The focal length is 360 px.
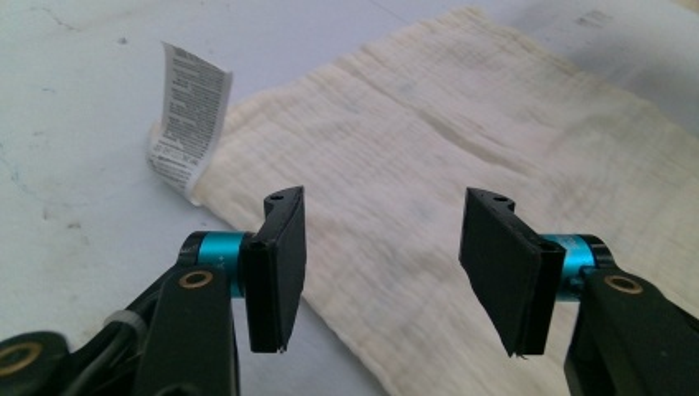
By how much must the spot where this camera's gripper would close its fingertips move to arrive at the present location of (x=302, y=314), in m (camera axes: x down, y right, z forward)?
(0.043, -0.030, 0.043)

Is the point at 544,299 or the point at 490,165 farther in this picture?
the point at 490,165

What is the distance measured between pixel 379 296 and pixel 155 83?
0.616ft

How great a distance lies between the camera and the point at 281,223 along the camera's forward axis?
0.084 meters

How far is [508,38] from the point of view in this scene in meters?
0.316

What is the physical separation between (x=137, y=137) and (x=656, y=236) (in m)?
0.305

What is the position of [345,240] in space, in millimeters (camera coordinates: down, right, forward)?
(21, -2, 180)

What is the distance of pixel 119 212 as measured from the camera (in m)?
0.170

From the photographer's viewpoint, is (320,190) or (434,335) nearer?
(434,335)

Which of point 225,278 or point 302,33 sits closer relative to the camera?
point 225,278

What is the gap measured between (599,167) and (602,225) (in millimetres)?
49

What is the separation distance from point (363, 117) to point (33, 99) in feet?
0.624

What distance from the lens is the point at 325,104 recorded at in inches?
9.18

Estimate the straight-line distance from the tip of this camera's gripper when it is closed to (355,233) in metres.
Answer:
0.070

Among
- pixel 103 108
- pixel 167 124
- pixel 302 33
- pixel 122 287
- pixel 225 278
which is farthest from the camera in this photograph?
pixel 302 33

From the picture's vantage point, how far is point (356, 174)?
0.671 feet

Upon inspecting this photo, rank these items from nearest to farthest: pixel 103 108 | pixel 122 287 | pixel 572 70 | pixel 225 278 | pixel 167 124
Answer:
1. pixel 225 278
2. pixel 122 287
3. pixel 167 124
4. pixel 103 108
5. pixel 572 70

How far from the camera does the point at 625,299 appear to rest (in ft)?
0.200

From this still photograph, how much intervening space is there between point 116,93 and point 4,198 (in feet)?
0.268

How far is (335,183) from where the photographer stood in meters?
0.198

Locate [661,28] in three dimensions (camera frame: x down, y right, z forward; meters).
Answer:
(-0.177, 0.327, 0.373)

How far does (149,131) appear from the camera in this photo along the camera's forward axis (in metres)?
0.200

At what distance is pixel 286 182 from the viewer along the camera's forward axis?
194 mm

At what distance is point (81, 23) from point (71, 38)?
0.017 metres

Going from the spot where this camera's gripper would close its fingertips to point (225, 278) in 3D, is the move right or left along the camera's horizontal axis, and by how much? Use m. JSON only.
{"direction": "left", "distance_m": 0.034}

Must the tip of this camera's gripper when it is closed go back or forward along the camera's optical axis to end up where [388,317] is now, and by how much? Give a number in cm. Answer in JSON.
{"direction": "forward", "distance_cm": 4.7}

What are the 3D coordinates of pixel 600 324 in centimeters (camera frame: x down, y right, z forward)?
(2.1, 4.2, 5.9)
